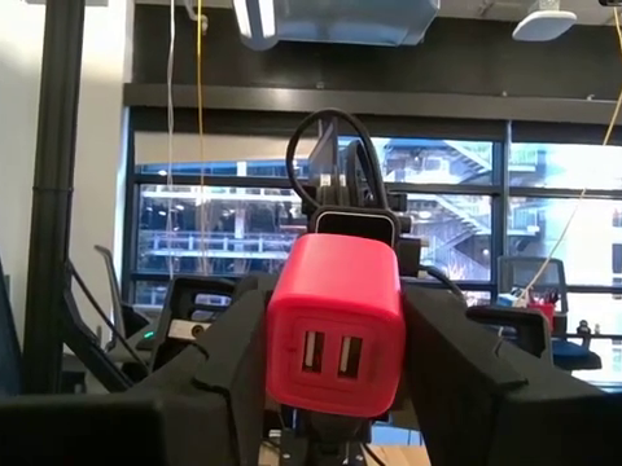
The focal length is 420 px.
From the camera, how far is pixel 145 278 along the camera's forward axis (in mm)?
3351

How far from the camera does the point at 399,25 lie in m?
2.698

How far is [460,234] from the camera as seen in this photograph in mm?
3482

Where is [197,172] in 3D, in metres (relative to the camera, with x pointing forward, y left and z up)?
(3.387, 0.919, 0.489)

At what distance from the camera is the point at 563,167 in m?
3.482

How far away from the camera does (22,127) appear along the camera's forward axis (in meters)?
2.978

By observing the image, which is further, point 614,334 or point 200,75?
point 200,75

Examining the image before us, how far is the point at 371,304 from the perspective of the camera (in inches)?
3.42

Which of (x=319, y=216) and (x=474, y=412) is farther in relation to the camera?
(x=319, y=216)

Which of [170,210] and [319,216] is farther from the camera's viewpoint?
[170,210]

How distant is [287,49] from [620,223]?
3.071 metres

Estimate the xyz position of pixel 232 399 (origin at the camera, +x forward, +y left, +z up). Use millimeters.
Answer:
(62, 12, -25)

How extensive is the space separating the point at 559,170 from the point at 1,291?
426.5 cm

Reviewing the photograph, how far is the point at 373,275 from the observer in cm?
9.6

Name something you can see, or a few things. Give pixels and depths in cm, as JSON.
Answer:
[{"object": "side walls", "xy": [275, 356], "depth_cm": 9.0}]

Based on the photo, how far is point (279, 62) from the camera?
337.2 cm

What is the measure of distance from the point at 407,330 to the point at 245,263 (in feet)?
10.897

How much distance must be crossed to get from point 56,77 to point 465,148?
340.6cm
